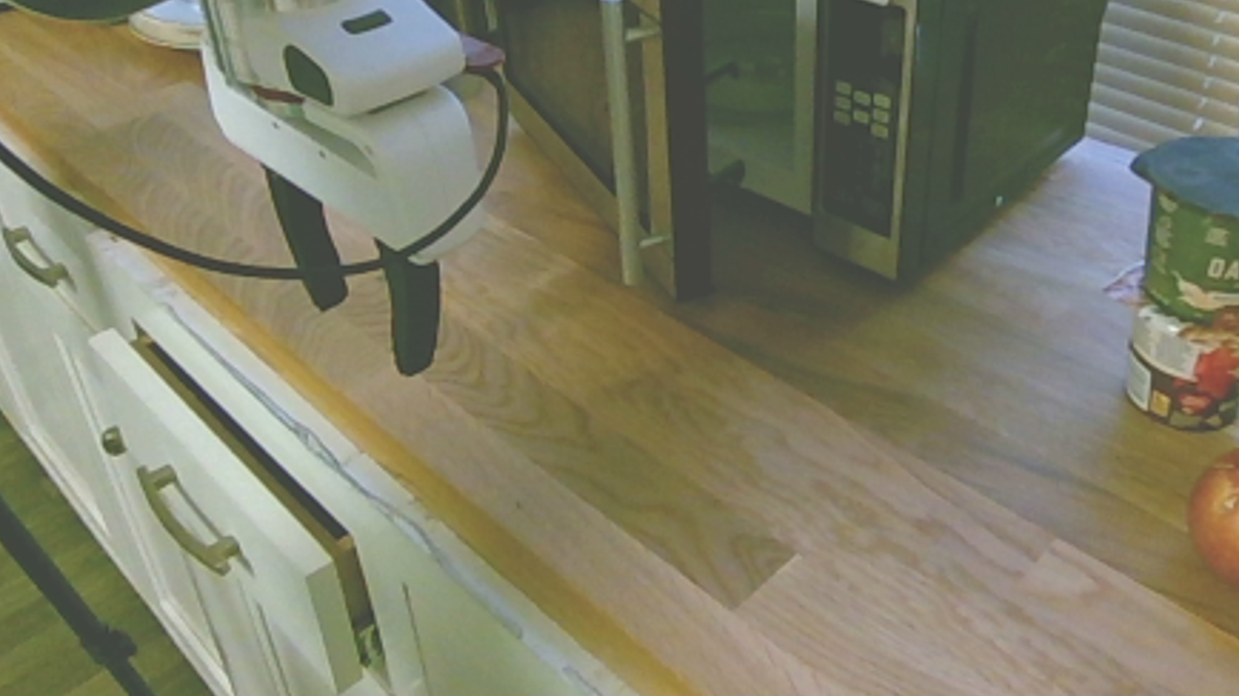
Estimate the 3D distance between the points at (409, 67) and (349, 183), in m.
0.08
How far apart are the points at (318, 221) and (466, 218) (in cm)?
15.1
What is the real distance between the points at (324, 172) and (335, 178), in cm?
1.1
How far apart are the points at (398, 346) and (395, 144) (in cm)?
14.5
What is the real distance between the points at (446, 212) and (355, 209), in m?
0.06
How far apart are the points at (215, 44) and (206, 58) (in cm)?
9.2
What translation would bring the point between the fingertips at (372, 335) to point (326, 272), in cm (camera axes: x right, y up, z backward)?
-3.0, 3.4, -1.1
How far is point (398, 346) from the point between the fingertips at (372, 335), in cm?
5.3
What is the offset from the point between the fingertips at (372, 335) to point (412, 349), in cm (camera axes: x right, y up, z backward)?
3.5, -0.2, 4.1
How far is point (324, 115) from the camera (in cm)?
50.5
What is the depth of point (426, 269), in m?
0.57
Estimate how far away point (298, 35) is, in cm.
49.0
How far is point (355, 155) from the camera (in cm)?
52.8
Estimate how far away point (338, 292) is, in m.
0.66
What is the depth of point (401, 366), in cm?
60.0
